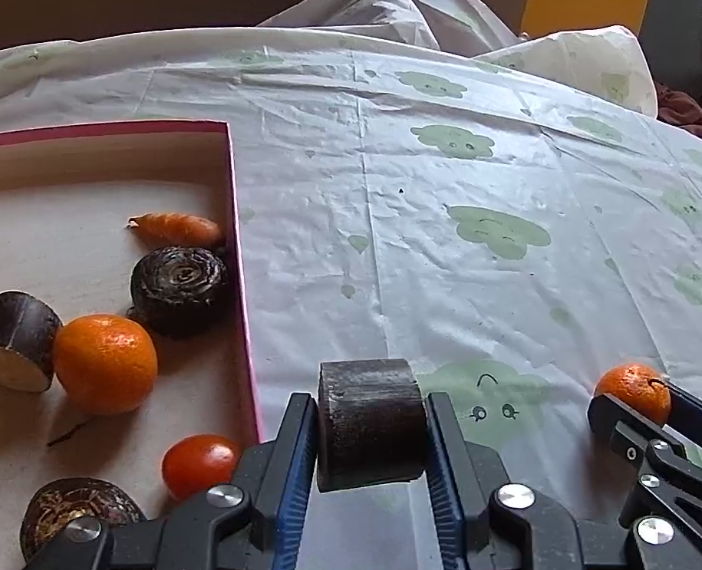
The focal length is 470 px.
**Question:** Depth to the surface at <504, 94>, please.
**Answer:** 16.7 in

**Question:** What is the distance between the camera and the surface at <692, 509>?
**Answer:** 4.0 in

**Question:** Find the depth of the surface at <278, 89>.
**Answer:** 13.8 in

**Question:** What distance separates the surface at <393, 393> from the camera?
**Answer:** 4.2 in

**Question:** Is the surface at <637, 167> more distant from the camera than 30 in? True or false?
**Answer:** False

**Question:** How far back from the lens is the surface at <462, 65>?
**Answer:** 17.9 in

